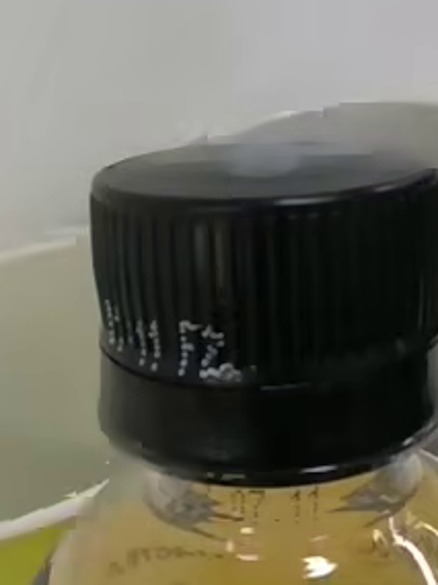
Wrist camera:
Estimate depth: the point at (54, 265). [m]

~0.431 metres

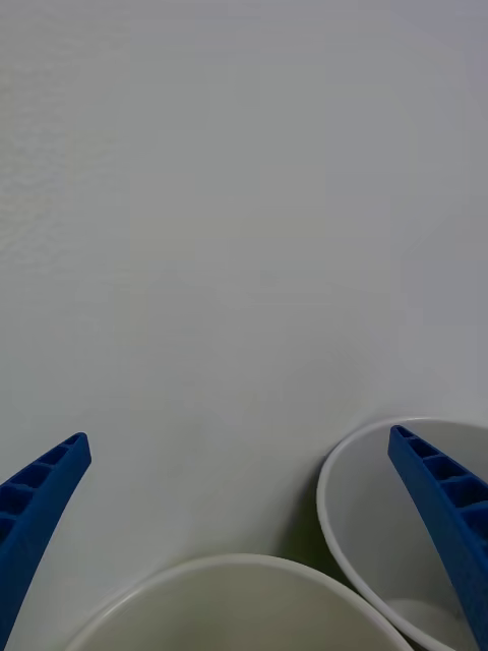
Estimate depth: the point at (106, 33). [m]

~0.168 metres

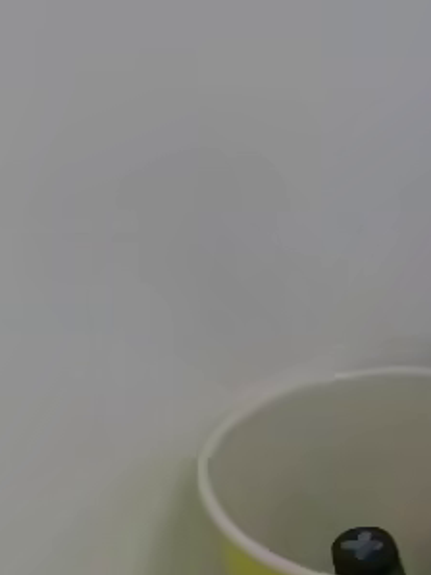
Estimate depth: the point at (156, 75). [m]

~0.396 metres

